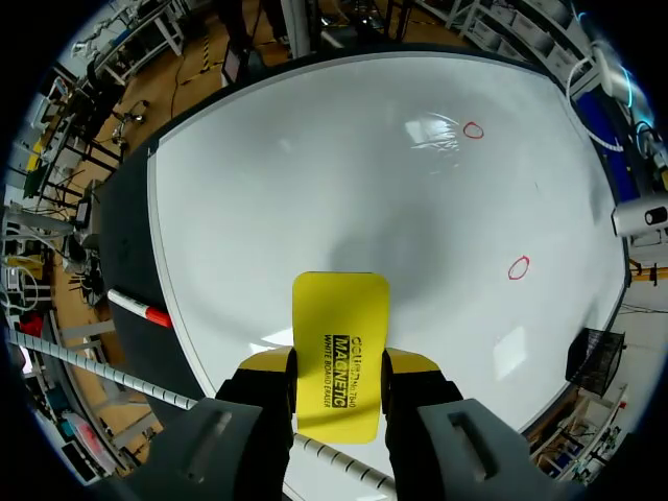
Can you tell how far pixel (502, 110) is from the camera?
Somewhere near 0.193 metres.

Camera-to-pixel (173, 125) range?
It's roughly 0.197 metres from the lens.

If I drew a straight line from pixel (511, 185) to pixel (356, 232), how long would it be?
~0.192 metres

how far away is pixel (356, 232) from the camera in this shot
Its depth is about 0.181 metres.

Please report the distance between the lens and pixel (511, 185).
The camera is 0.184 metres from pixel (511, 185).

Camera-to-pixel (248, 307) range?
About 0.177 metres from the camera.

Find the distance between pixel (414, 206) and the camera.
0.183 metres, roughly.

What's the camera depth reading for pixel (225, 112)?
About 0.193 metres from the camera.

